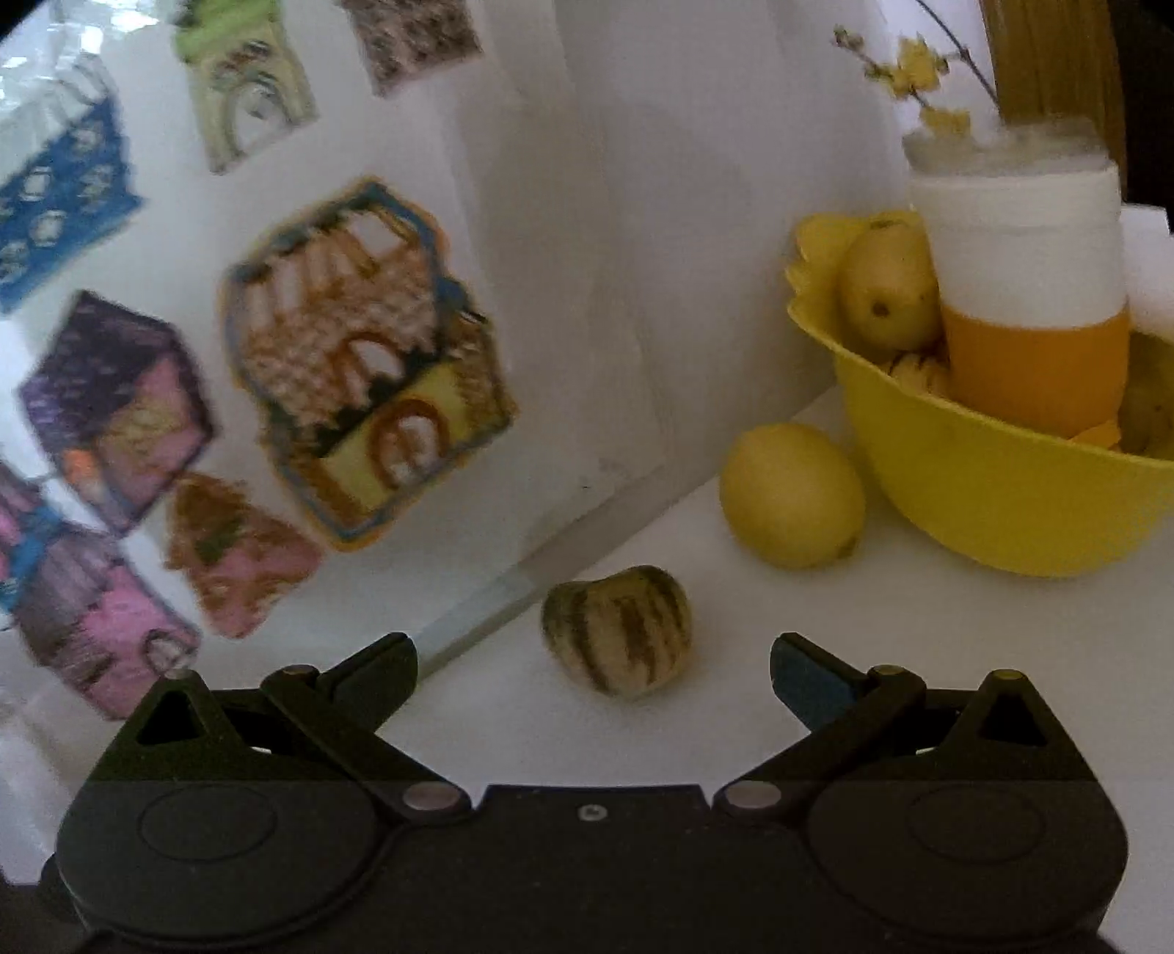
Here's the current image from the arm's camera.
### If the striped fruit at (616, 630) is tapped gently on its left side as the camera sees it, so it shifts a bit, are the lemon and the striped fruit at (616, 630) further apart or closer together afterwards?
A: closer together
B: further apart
A: closer together

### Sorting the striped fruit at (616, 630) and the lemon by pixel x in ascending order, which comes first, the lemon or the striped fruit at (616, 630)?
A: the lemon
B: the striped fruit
B: the striped fruit

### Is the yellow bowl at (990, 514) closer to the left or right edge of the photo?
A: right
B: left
A: right

